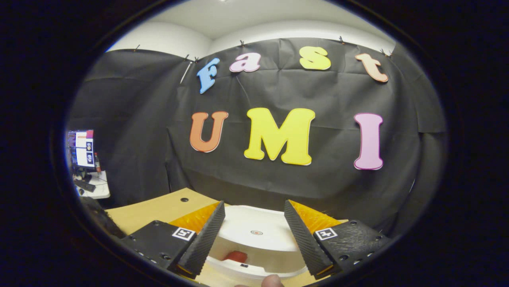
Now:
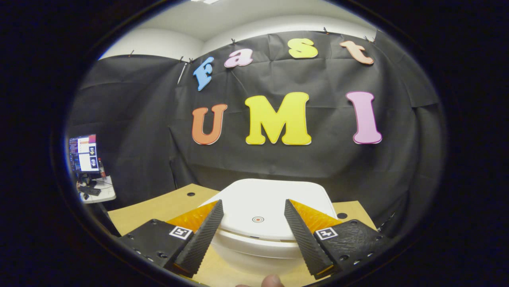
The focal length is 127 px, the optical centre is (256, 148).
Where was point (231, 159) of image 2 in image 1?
[227, 170]
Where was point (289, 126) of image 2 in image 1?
[290, 144]
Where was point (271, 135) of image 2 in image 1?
[271, 151]
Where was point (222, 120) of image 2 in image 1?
[221, 128]
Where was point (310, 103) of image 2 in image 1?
[315, 121]
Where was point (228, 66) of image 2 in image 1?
[233, 71]
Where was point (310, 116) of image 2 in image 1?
[314, 136]
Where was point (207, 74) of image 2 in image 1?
[211, 76]
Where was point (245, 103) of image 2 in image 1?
[247, 114]
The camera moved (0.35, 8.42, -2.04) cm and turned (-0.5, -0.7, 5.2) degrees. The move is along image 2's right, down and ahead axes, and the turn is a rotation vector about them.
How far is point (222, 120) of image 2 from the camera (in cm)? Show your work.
Match in image 1: (221, 128)
Lens distortion: too large to triangulate
Depth by eye ≈ 79.0 cm
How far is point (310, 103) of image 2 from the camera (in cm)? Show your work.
Match in image 1: (315, 121)
Lens distortion: too large to triangulate
Depth by eye ≈ 56.6 cm
